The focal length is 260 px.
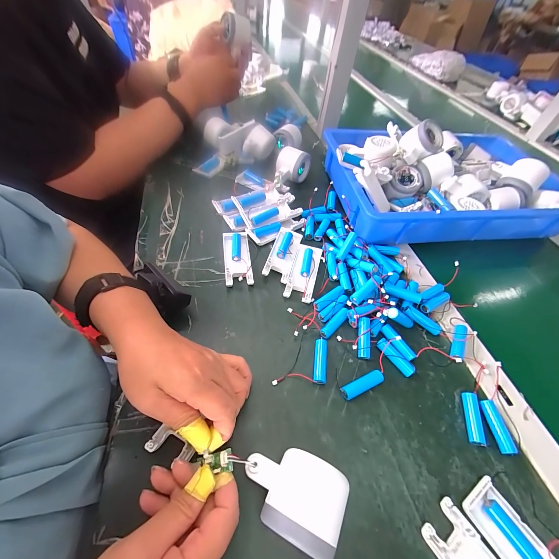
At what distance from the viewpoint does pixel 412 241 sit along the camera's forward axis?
0.44 m

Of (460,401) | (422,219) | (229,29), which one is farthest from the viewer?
(229,29)

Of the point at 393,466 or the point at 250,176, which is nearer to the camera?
the point at 393,466

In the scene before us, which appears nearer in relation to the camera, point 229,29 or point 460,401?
point 460,401

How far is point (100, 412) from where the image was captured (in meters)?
0.24

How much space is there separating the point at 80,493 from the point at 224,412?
0.13m

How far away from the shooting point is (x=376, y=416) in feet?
0.93

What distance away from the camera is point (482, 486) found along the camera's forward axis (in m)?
0.24

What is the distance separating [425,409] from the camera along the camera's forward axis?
29.0 centimetres

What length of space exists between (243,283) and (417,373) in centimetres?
25.4

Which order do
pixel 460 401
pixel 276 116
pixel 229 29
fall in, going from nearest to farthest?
1. pixel 460 401
2. pixel 229 29
3. pixel 276 116

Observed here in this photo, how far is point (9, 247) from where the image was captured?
0.762 feet

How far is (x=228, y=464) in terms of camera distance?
8.27 inches

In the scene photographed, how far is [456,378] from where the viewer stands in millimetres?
314

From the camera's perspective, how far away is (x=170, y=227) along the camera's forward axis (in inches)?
17.04

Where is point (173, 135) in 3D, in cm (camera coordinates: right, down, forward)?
(-22.6, -30.7, 54.9)

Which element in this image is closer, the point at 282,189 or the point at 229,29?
the point at 282,189

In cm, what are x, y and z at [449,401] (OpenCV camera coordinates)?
(19.5, 14.1, 29.7)

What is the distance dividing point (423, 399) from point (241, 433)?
0.21 meters

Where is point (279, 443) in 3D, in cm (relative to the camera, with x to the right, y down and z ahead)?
(0.0, 16.5, 25.9)

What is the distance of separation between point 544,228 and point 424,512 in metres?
0.50

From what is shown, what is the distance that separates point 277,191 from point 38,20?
0.53m

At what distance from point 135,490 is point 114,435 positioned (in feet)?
0.17
